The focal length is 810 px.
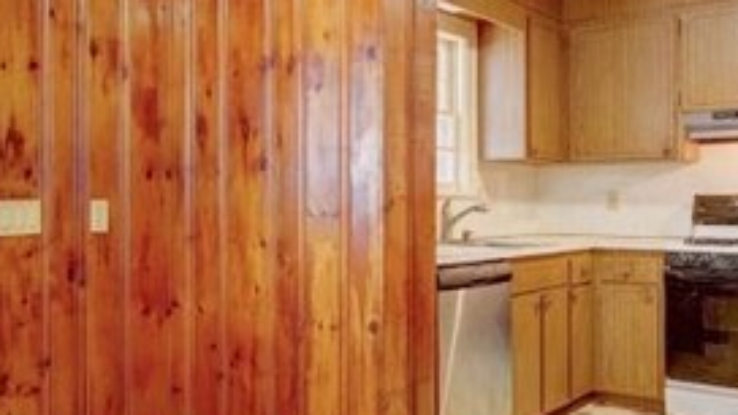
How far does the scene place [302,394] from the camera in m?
2.84

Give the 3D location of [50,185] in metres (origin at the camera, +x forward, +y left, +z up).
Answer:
(2.79, 1.13, 0.08)

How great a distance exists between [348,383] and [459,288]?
90 centimetres

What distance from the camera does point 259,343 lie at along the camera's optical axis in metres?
2.97

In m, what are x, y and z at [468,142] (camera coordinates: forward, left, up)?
(4.84, -0.58, 0.39)

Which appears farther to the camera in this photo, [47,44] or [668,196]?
[668,196]

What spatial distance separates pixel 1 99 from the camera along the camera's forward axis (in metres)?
2.64

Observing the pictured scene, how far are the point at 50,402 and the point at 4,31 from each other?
1.30 meters

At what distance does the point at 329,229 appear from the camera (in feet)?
9.07

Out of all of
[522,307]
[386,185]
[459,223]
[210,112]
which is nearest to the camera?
[386,185]

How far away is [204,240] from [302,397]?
74 centimetres

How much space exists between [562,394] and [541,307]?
558 mm

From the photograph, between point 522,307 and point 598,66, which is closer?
point 522,307

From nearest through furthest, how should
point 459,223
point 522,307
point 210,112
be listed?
point 210,112 → point 522,307 → point 459,223

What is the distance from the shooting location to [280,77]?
289cm

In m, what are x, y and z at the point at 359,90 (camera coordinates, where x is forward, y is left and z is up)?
(2.69, 0.04, 0.39)

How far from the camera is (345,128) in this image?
2712 millimetres

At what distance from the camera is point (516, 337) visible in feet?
12.9

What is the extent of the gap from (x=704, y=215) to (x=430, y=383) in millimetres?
2798

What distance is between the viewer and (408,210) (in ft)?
8.89

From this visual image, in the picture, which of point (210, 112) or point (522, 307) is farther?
point (522, 307)

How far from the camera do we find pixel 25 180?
2720 millimetres

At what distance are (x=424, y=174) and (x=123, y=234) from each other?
1190 millimetres
